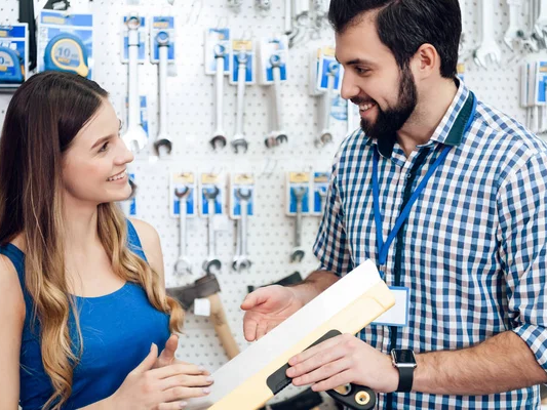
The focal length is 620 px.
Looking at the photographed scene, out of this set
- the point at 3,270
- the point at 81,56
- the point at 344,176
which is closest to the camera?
the point at 3,270

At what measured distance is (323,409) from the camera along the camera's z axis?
2.81 meters

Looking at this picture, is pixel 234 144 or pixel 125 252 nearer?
pixel 125 252

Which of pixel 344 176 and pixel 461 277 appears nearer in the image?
pixel 461 277

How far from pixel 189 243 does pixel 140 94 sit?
0.66 m

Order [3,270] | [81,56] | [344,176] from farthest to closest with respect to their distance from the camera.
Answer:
[81,56] > [344,176] > [3,270]

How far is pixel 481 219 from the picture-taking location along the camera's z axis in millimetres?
1524

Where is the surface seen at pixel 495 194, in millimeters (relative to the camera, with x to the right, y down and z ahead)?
(536, -26, 1507)

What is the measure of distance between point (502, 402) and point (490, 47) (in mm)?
1831

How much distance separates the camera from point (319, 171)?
9.03 feet

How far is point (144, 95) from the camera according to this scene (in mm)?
2597

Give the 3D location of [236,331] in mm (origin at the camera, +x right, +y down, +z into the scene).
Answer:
(-163, 559, 2739)

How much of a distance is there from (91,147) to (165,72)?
3.40ft

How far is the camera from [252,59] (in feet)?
8.73

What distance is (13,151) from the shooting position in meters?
1.61

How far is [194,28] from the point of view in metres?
2.64

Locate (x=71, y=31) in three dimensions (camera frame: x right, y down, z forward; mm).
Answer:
(-772, -664, 2366)

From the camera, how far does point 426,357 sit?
56.1 inches

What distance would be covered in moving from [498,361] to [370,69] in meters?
0.79

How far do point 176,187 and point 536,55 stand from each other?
1827 millimetres

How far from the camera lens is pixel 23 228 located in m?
1.60

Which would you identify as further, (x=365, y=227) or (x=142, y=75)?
(x=142, y=75)

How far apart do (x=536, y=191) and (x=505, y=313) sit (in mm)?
316
